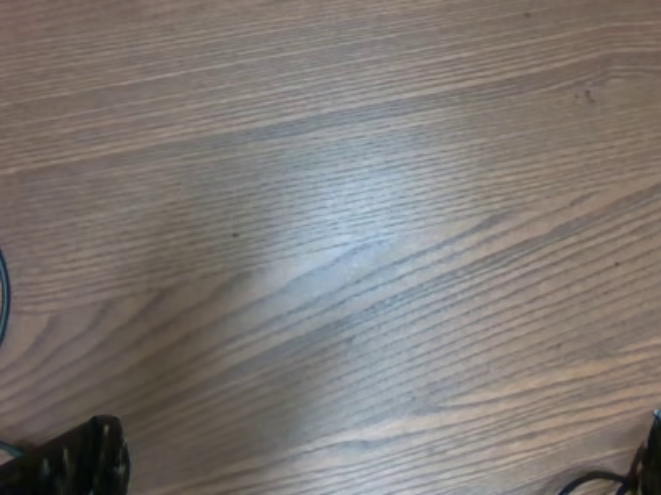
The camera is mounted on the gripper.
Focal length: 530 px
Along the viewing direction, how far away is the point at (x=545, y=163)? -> 378mm.
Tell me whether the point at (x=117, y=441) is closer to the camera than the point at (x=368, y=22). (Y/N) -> Y.
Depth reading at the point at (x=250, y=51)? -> 365mm.
